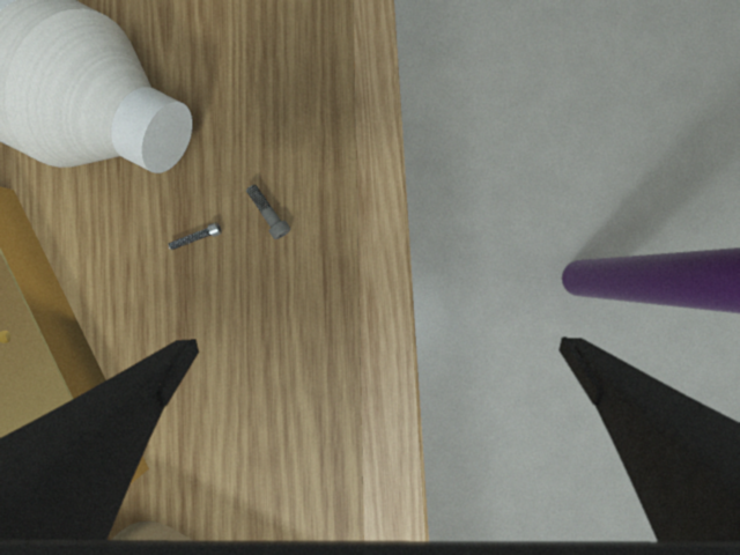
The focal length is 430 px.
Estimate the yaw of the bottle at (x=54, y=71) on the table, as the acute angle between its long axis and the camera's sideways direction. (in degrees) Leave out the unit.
27
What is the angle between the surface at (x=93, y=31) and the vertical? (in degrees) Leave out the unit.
29
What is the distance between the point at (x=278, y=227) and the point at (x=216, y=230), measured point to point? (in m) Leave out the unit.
0.03
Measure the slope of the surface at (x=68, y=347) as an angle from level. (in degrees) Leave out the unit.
90
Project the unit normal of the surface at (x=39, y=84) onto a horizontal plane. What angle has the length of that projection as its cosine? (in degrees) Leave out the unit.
53
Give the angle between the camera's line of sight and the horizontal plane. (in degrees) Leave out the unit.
88
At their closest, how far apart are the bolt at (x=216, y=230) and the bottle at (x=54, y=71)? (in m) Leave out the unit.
0.03
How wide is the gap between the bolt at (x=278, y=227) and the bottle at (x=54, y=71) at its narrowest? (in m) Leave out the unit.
0.03
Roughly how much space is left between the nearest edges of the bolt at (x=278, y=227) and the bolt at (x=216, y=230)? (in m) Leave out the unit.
0.02
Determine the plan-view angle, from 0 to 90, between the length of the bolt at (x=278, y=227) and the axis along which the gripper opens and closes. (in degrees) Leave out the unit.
56
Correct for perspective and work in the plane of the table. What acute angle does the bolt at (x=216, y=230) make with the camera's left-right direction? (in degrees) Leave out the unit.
21
